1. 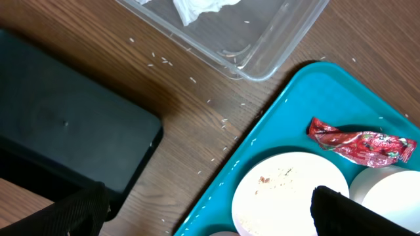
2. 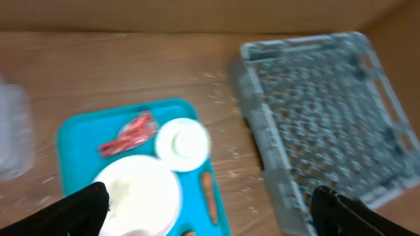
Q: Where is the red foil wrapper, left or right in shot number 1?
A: Right
